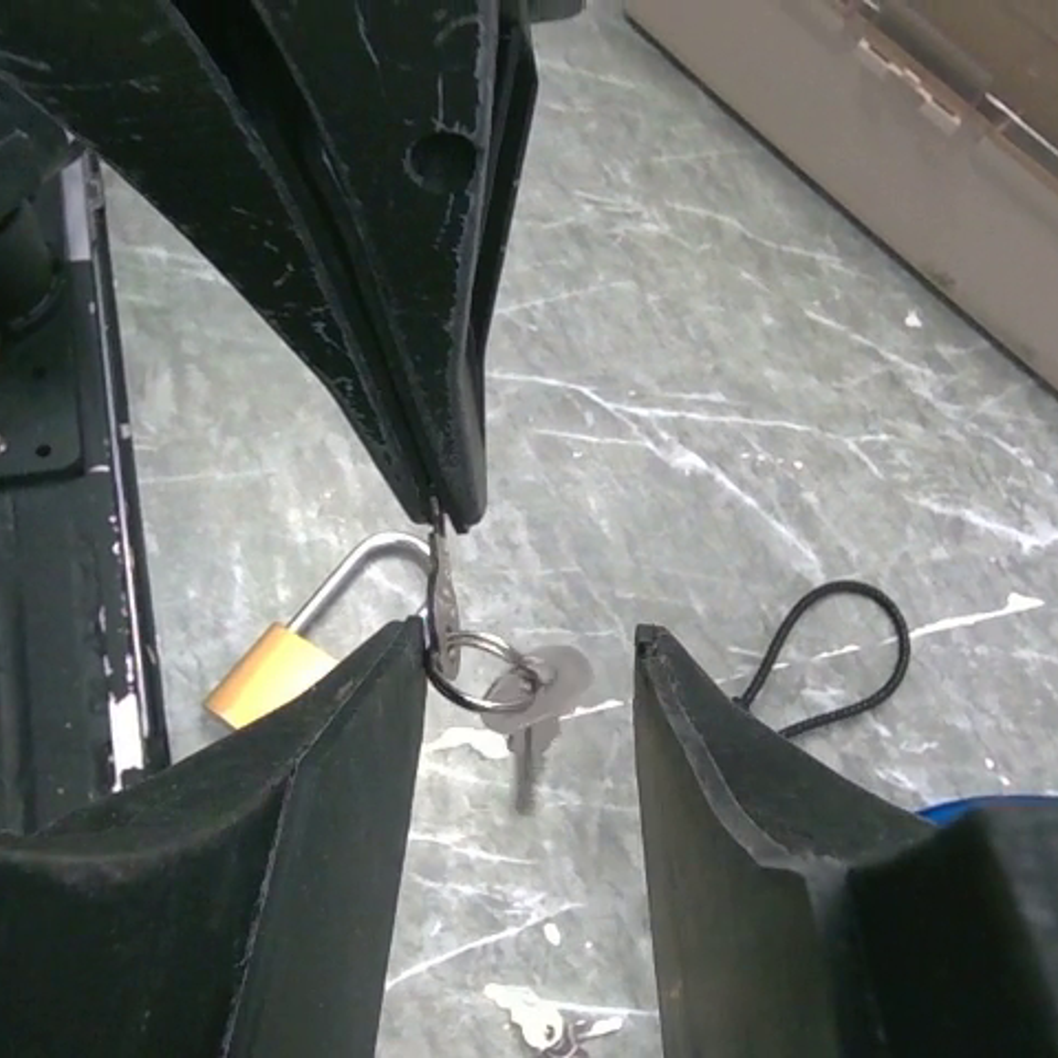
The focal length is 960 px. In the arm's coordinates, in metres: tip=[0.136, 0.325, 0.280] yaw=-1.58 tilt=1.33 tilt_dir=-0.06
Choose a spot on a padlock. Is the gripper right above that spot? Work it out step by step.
Padlock: pixel (287, 662)
Spot straight below the gripper: (419, 860)
Error right in the image ~ -0.060 m
Error up in the image ~ 0.074 m
Image right, in the arm's axes = (cos(yaw), sin(yaw)) = (cos(-1.58), sin(-1.58)) = (-0.009, -1.000)
Image up, in the arm's axes = (-sin(yaw), cos(yaw)) = (1.000, -0.009)
Move = error right * image right + error up * image up = -0.060 * (-0.009, -1.000) + 0.074 * (1.000, -0.009) = (0.075, 0.059) m
Goal = tip + move = (0.136, 0.325) + (0.075, 0.059) = (0.211, 0.384) m
Length of the move = sqrt(0.075**2 + 0.059**2) = 0.095 m
Lined up (within 0.02 m)? 0.095 >= 0.02, so no
